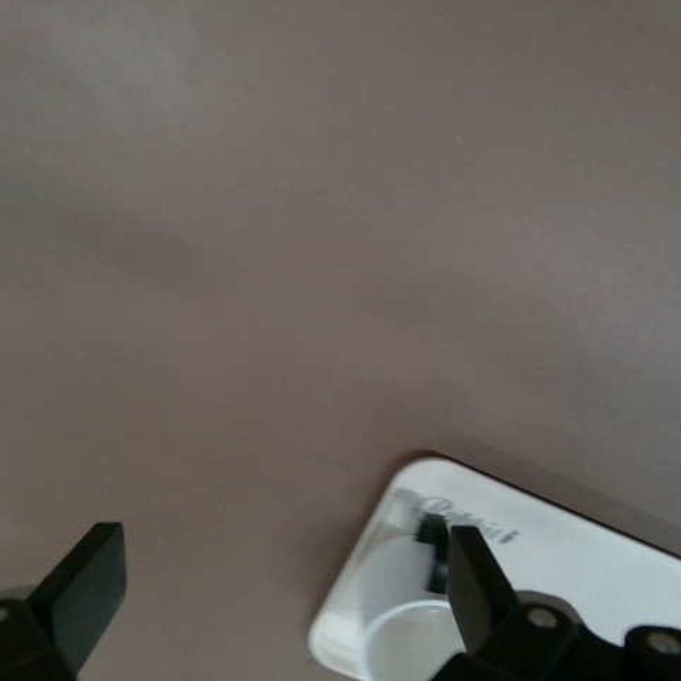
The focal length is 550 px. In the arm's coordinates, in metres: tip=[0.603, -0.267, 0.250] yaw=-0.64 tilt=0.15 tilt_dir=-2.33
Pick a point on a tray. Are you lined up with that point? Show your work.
Tray: at (629, 585)
Where the gripper would land: (313, 347)
Error right in the picture: about 0.260 m
Error up in the picture: about -0.210 m
Picture right, in the arm's axes = (cos(yaw), sin(yaw)) = (cos(-0.64), sin(-0.64)) = (0.802, -0.597)
Picture up, in the arm's axes = (-sin(yaw), cos(yaw)) = (0.597, 0.802)
Move = error right * picture right + error up * picture up = 0.260 * (0.802, -0.597) + (-0.210) * (0.597, 0.802) = (0.083, -0.324) m
Target = tip + move = (0.603, -0.267) + (0.083, -0.324) = (0.686, -0.591) m
Length of the move = sqrt(0.083^2 + (-0.324)^2) = 0.334 m
Lined up (within 0.02 m)? 0.334 >= 0.02, so no
